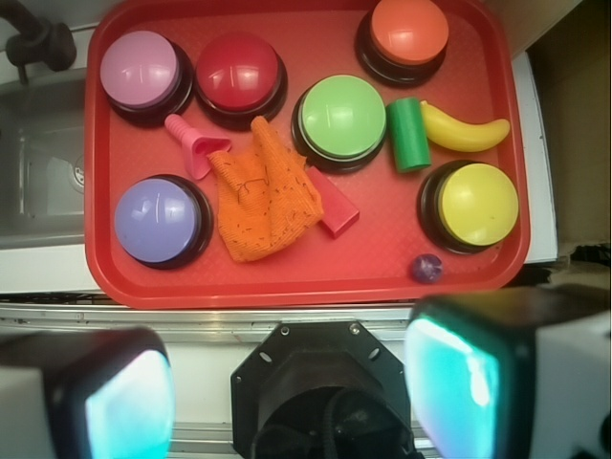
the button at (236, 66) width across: 74 mm
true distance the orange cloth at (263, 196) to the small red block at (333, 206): 60 mm
